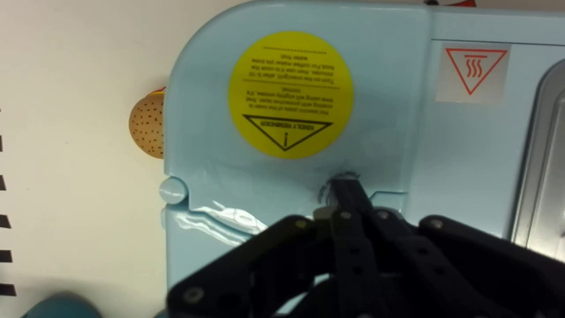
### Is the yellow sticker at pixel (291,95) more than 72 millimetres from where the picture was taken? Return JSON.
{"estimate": true}

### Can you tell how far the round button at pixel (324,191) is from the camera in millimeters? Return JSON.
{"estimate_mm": 177}

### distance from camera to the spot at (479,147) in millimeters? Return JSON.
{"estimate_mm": 176}

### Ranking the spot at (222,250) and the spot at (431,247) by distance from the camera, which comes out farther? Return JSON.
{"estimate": "spot at (222,250)"}

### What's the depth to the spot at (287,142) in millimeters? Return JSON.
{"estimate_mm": 171}

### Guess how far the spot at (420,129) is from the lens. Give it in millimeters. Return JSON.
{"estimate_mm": 173}

